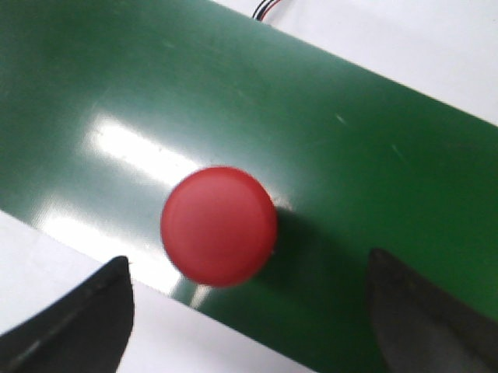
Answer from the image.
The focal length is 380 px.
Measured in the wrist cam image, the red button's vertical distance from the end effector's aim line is 2.4 cm up.
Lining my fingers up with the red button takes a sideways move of 1.0 cm to the left.
